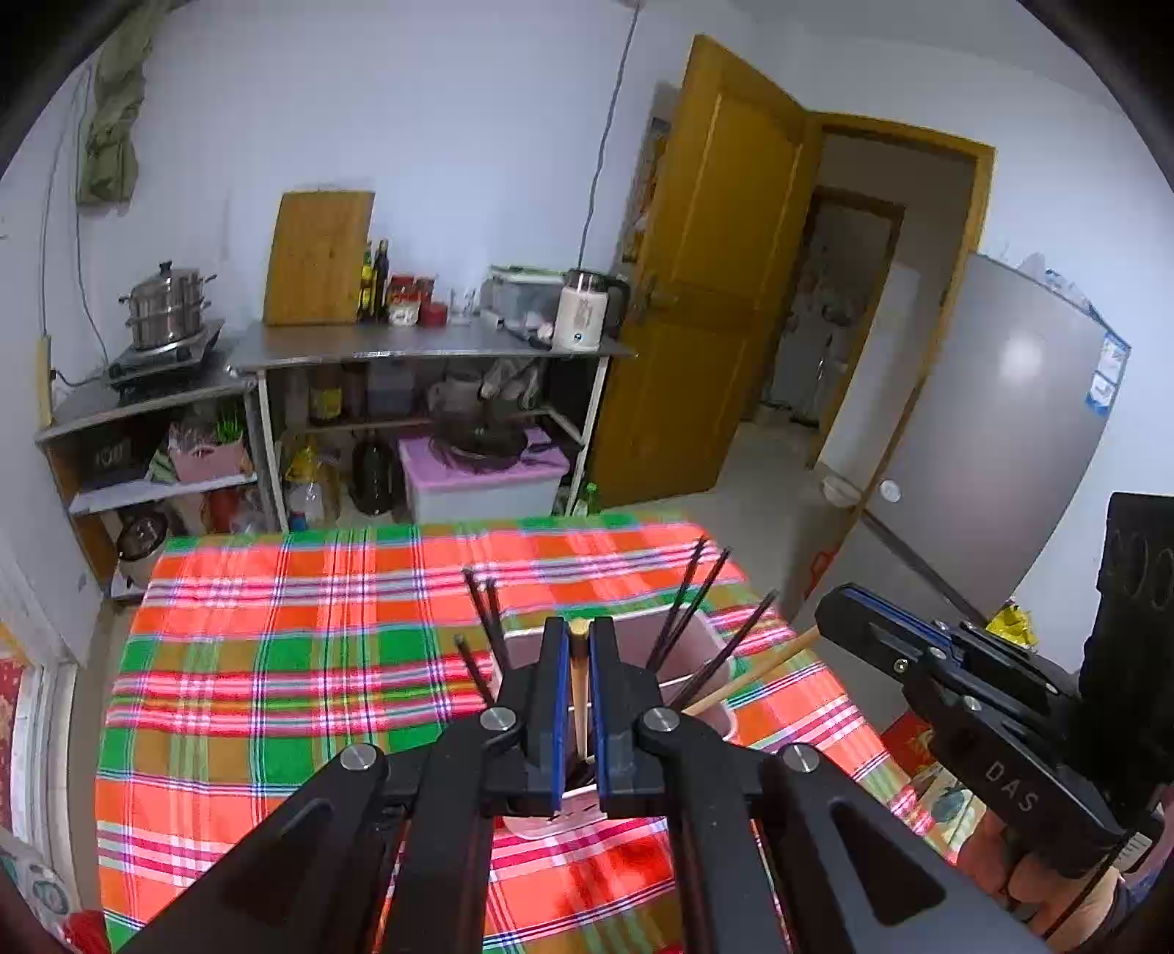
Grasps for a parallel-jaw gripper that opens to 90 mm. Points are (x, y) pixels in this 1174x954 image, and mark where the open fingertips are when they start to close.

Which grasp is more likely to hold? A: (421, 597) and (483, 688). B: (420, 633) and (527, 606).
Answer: B

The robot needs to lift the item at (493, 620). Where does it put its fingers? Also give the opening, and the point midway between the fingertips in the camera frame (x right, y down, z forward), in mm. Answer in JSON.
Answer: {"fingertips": [[449, 636], [508, 619]], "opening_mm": 30, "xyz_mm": [-47, 52, 198]}

